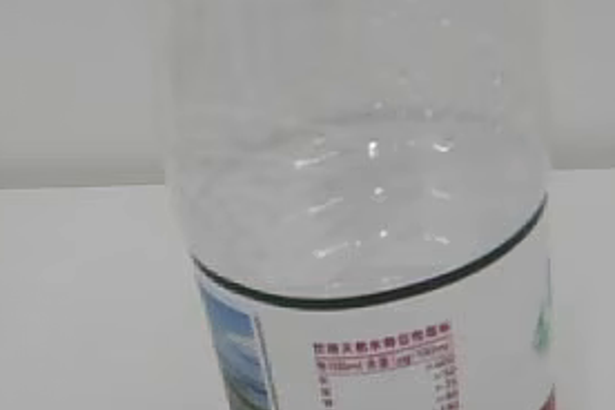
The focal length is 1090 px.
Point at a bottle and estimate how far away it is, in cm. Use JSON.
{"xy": [359, 166], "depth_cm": 16.5}
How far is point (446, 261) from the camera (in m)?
0.17
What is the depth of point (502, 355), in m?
0.18
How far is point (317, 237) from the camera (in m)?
0.17
